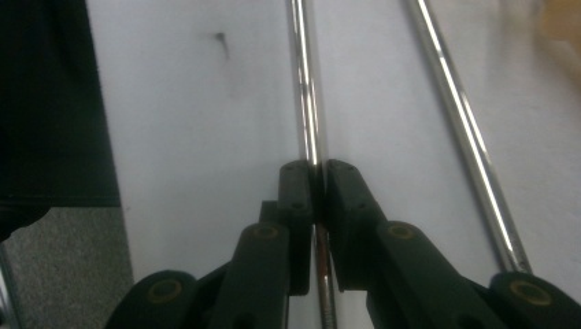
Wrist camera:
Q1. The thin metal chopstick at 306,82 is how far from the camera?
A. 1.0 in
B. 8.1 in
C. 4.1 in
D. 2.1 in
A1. C

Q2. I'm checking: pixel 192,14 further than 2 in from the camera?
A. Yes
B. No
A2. A

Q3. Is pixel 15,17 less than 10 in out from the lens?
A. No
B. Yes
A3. B

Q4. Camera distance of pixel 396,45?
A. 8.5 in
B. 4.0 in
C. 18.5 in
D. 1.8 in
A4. B

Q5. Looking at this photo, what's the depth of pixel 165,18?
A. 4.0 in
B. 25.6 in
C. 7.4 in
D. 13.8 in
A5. A

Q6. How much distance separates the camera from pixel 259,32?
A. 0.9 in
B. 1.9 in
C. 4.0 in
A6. C

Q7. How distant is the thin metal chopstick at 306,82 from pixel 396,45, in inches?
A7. 1.3 in.

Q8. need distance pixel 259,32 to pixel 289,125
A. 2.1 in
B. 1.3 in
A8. B

